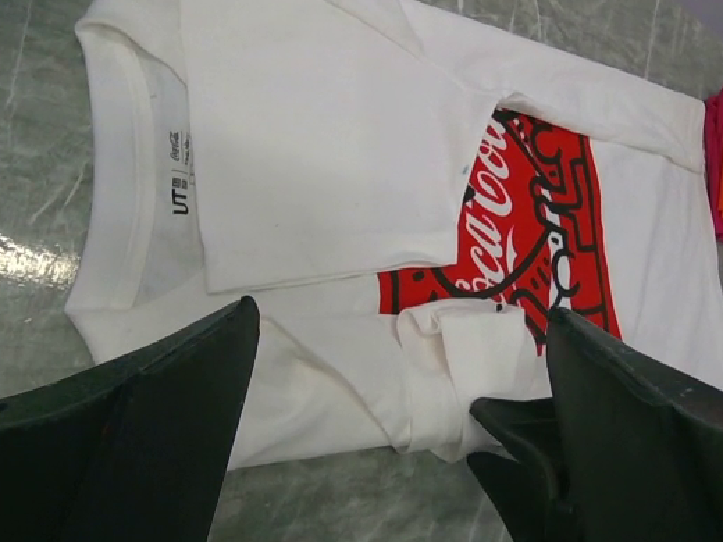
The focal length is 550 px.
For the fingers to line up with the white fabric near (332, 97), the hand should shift 2.3 inches to the left.
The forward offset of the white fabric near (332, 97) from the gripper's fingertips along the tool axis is 9.2 inches.
